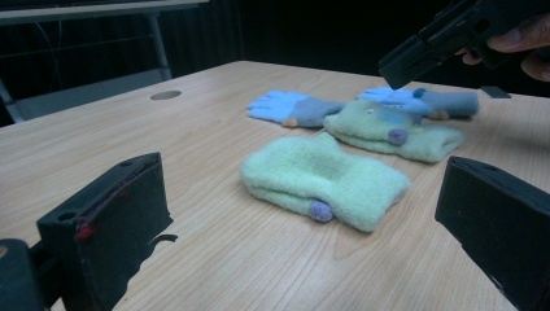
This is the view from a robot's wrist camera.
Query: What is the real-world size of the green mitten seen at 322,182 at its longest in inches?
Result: About 4.1 inches, I think.
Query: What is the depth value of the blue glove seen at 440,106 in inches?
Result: The camera is 12.5 inches from the blue glove seen at 440,106.
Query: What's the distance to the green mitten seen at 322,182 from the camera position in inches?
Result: Close to 7.6 inches.
